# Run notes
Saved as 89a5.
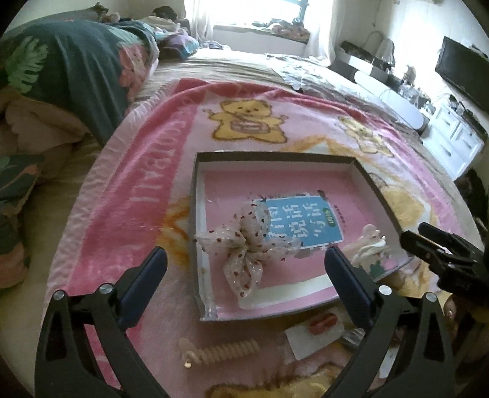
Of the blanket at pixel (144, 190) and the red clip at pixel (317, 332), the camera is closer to the red clip.
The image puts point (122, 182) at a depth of 10.5 in.
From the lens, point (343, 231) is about 10.2 in away.
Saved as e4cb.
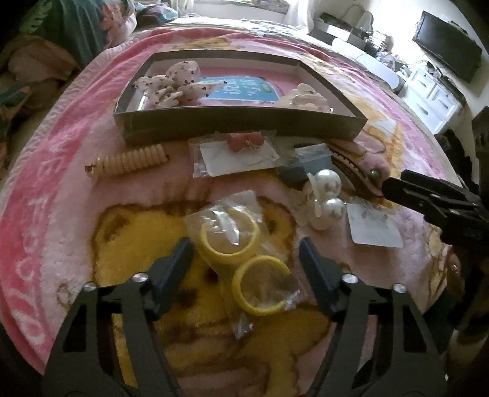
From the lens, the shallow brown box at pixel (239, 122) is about 6.7 in away.
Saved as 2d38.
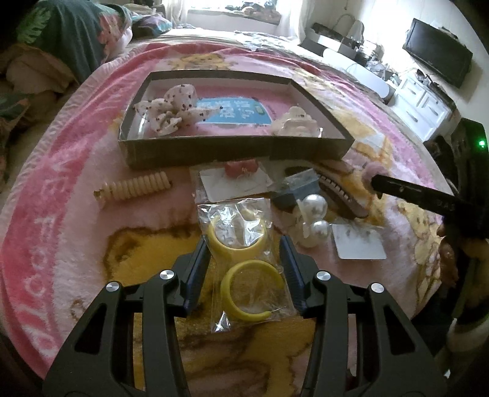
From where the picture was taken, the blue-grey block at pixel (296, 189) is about 6.3 in away.
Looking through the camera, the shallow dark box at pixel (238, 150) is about 7.6 in away.
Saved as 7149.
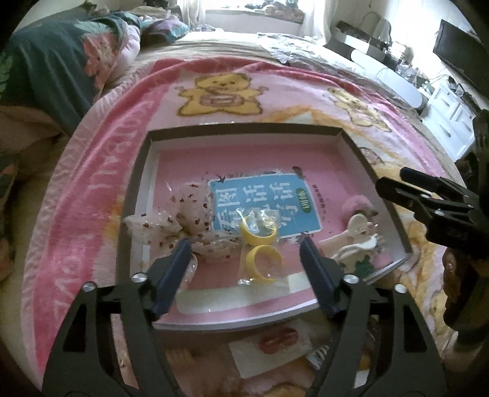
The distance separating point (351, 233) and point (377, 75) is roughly 81.3 in.
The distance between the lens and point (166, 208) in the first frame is 9.9 in.
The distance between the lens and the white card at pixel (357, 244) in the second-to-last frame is 6.1 in.
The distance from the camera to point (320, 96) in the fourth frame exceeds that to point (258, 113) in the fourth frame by 3.8 in.
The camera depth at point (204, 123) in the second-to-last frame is 9.4 in.
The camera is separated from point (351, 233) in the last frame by 6.4 in.
